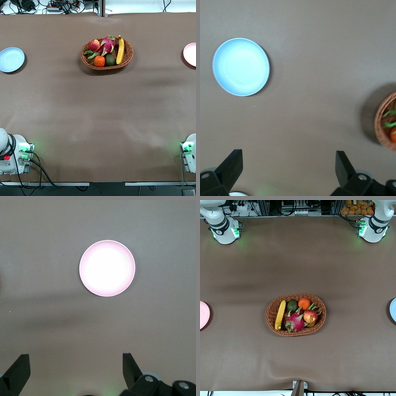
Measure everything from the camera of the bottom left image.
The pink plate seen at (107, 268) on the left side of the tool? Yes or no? No
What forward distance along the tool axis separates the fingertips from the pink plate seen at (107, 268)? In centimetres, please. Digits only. 42.2
